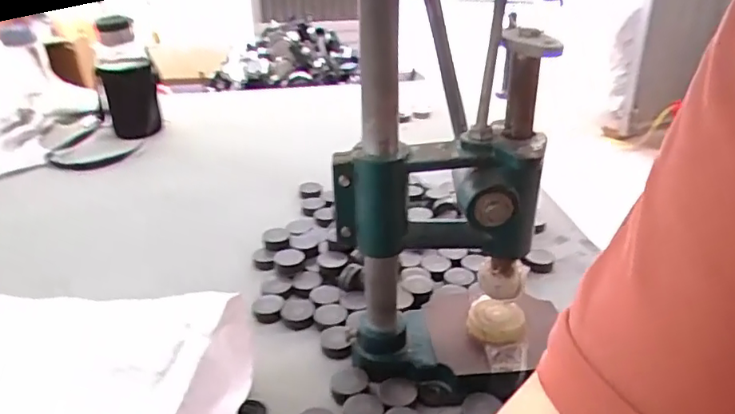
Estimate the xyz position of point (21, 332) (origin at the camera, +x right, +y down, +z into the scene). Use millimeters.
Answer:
(-267, 97, 436)

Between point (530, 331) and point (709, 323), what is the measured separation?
0.353 metres

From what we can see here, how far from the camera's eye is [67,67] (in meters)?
2.141

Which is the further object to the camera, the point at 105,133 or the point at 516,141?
the point at 105,133

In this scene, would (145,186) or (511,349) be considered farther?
(145,186)

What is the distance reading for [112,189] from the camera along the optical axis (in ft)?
2.719

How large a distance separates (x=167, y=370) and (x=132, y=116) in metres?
0.742

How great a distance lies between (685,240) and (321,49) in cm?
170.1

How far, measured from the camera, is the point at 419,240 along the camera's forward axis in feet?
1.479

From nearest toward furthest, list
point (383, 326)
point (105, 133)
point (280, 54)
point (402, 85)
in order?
point (383, 326) → point (105, 133) → point (402, 85) → point (280, 54)

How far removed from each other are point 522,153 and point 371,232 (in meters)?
0.135

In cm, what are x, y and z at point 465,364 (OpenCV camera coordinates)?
(8.3, 13.3, 47.8)

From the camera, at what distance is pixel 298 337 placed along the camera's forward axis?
1.856 ft

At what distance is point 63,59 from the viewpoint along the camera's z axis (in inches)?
82.38

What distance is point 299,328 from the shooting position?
0.569 m

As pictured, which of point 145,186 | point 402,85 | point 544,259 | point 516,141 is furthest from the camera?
point 402,85

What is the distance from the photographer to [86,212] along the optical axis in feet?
2.580

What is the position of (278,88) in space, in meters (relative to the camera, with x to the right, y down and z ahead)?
(-0.236, -0.314, 1.493)

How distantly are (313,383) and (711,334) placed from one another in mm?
405

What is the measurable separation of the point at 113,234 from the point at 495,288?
1.646 feet

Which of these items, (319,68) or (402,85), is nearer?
(402,85)

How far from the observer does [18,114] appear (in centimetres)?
109.5

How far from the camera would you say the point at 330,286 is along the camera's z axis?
2.029 ft
